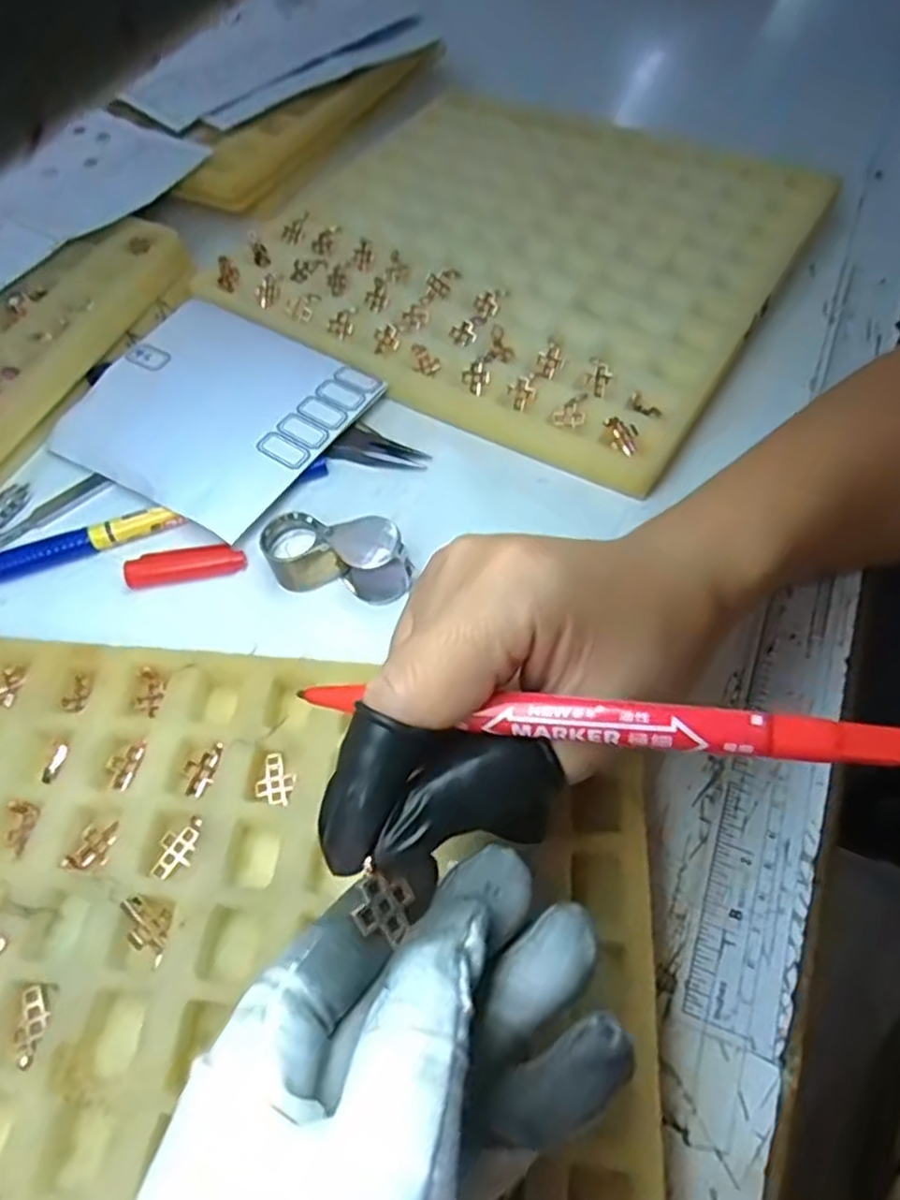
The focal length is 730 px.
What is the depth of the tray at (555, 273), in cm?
39.4
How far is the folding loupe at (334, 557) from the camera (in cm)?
28.3
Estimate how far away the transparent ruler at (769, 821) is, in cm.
24.2
